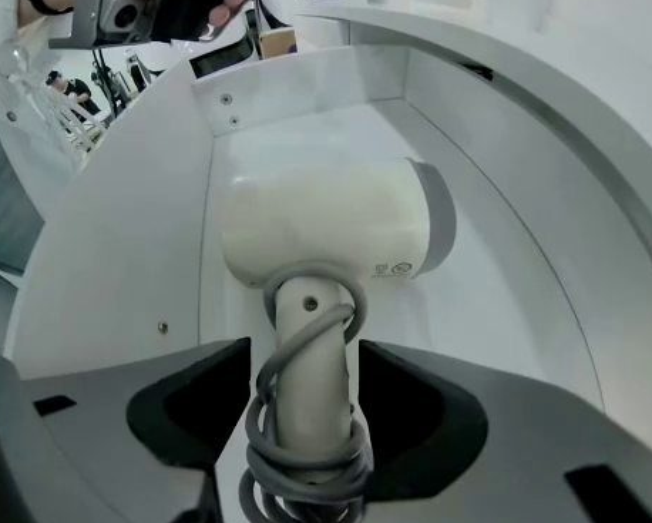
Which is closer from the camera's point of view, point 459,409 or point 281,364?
point 459,409

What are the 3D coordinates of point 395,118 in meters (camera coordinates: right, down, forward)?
(0.095, -0.185, 0.244)

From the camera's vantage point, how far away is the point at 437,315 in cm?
14.8

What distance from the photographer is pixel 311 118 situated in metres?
0.25

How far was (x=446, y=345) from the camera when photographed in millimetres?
139

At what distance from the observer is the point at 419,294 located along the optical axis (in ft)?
0.51

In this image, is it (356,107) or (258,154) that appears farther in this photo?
(356,107)

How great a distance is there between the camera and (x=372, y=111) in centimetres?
25.2

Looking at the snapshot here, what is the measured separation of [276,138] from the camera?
0.769ft

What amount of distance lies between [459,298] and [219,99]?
1.082 ft

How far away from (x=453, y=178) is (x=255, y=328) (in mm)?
232

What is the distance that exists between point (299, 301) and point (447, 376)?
0.181ft

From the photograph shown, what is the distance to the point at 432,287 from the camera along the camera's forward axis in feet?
0.51

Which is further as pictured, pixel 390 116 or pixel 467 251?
pixel 390 116

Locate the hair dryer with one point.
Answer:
(333,221)

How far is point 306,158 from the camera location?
217 mm

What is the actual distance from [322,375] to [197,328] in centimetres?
11.7

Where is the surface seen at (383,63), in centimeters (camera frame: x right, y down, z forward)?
(8.4, -26.0, 21.7)
